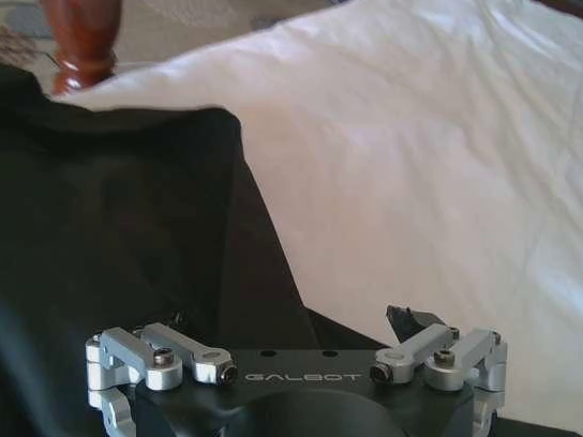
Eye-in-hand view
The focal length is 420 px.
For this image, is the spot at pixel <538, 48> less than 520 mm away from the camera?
No
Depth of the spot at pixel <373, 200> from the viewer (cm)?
About 39.4 cm
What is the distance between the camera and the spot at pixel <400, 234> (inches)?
About 14.9 in
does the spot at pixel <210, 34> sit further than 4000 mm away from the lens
No
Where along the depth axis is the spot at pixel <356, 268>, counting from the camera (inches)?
About 13.4 in
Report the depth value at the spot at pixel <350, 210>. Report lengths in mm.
About 378 mm
